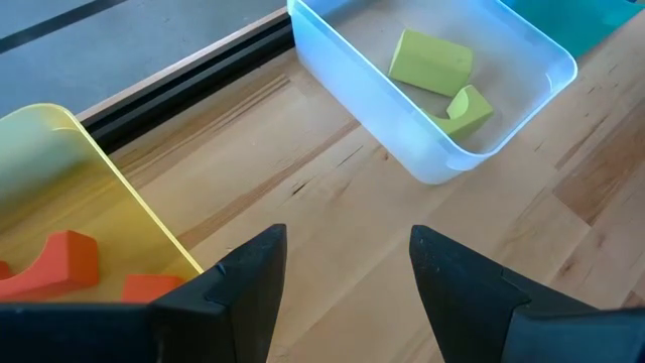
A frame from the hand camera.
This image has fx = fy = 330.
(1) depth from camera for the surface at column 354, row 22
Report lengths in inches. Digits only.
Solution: 12.0
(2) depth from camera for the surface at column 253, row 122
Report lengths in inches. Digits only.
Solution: 10.2
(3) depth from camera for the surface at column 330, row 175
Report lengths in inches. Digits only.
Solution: 9.7
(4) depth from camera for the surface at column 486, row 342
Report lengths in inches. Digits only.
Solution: 2.7
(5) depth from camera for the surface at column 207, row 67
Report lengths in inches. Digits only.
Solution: 10.1
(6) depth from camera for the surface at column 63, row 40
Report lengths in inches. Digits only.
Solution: 46.6
